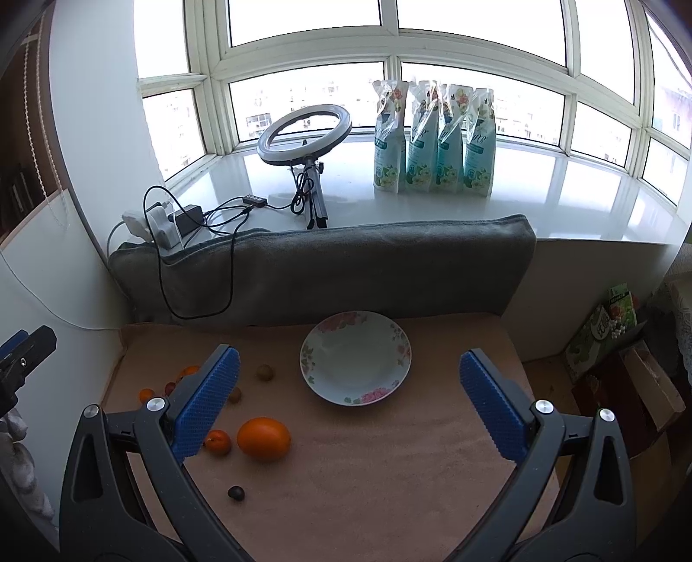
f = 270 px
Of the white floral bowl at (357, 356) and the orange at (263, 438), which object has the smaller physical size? the orange
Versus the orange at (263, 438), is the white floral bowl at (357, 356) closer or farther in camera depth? farther
